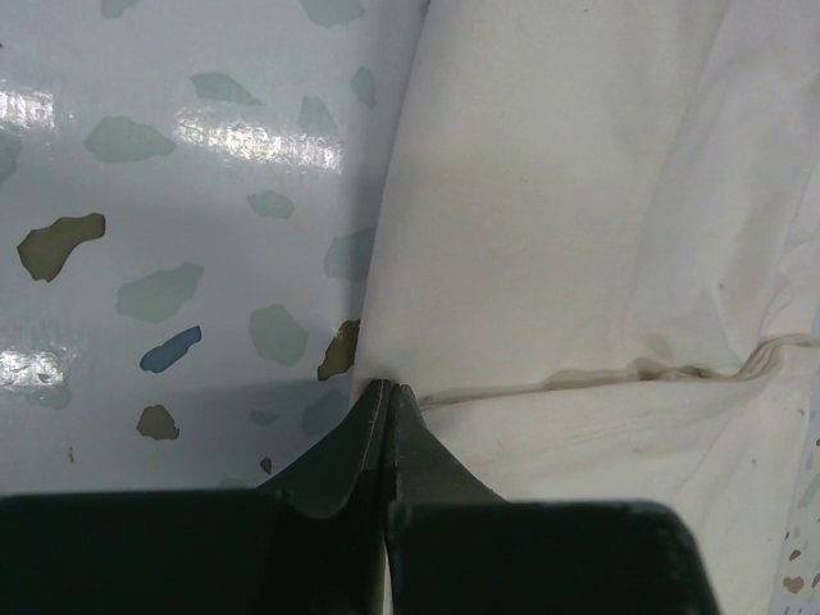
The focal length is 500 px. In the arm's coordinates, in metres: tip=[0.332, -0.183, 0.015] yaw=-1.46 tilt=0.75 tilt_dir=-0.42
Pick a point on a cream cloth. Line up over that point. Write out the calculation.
Cream cloth: at (564, 192)
Spot straight below the gripper: (383, 388)
Error right in the picture ≈ 0.064 m
Error up in the picture ≈ 0.059 m
Picture right, in the arm's axes = (cos(yaw), sin(yaw)) = (cos(-1.46), sin(-1.46)) = (0.111, -0.994)
Picture up, in the arm's axes = (-sin(yaw), cos(yaw)) = (0.994, 0.111)
Move = error right × picture right + error up × picture up = 0.064 × (0.111, -0.994) + 0.059 × (0.994, 0.111) = (0.066, -0.057) m
Target = tip + move = (0.332, -0.183) + (0.066, -0.057) = (0.398, -0.240) m
Length of the move = √(0.066² + (-0.057)²) = 0.087 m
Already lined up (within 0.02 m)? 0.087 ≥ 0.02, so no
